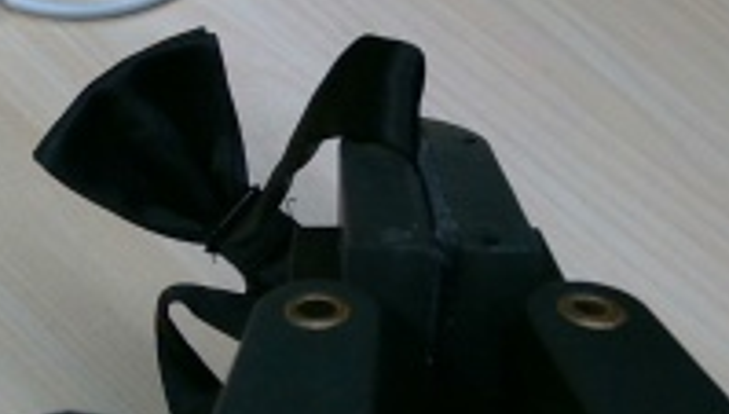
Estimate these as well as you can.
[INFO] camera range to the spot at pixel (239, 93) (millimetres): 297
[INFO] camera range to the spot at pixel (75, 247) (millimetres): 269
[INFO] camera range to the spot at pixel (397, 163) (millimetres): 100
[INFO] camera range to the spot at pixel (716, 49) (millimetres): 342
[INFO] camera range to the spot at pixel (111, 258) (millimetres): 270
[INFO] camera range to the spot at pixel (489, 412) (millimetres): 83
